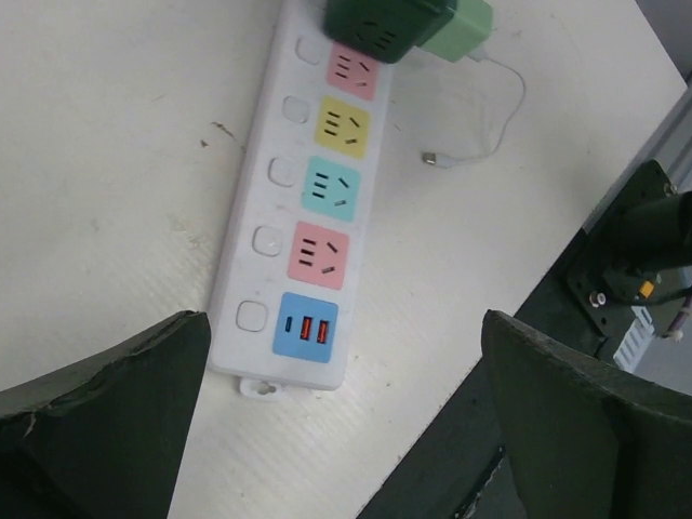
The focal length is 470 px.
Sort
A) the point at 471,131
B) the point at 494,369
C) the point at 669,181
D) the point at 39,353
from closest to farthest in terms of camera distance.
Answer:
the point at 494,369 → the point at 39,353 → the point at 471,131 → the point at 669,181

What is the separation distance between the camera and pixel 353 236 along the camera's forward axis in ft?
0.928

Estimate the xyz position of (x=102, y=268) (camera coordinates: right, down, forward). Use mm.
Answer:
(-128, 5, 247)

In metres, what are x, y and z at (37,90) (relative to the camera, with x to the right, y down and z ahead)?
(-0.166, -0.091, 0.251)

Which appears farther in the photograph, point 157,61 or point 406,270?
point 406,270

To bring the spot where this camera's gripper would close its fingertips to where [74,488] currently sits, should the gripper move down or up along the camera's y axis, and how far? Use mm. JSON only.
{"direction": "down", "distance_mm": 19}

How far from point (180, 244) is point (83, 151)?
0.071 metres

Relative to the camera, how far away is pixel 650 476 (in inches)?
2.51

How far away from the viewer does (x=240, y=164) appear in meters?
0.292

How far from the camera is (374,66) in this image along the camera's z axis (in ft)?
1.038

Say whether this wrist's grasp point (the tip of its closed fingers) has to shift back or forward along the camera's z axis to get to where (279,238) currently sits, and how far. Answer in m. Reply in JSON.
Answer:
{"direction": "forward", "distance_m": 0.112}

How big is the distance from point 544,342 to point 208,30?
0.286 m

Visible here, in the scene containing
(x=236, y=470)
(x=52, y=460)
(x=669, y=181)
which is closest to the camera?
(x=52, y=460)

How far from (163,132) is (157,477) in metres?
0.216

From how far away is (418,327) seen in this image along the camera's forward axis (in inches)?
12.72

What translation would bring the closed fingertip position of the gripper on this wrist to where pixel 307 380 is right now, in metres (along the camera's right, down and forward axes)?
(-0.020, 0.045, 0.104)

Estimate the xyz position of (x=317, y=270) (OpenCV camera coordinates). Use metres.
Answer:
(-0.016, 0.006, 0.268)

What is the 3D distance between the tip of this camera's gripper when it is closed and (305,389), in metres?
0.145

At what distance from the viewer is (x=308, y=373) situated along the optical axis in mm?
254

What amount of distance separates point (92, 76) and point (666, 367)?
0.511m

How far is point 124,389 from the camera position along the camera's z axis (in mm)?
95

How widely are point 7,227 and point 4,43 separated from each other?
0.101m

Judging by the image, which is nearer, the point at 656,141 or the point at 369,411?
the point at 369,411

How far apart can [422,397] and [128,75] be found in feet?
0.886

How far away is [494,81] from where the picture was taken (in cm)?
40.2

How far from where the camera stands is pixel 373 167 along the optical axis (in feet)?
0.982
